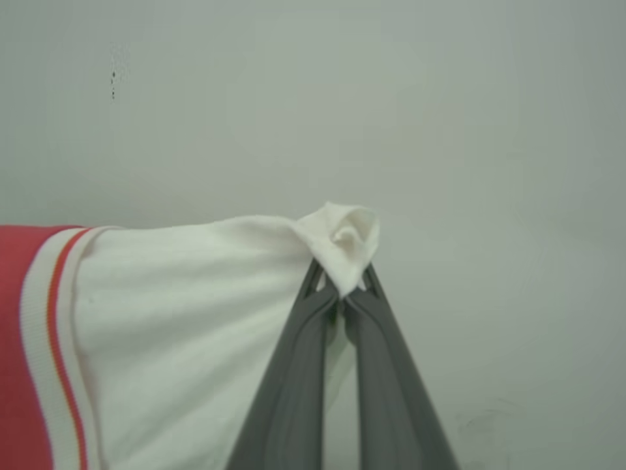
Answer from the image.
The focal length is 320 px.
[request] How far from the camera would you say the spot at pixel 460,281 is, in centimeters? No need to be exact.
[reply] Looks like 46 centimeters.
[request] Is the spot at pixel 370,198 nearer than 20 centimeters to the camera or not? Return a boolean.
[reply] False
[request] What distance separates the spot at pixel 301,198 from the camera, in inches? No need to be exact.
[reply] Approximately 18 inches.
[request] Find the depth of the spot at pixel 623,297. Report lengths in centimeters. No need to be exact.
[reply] The camera is 44 centimeters from the spot at pixel 623,297.
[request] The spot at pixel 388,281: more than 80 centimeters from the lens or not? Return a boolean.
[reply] False
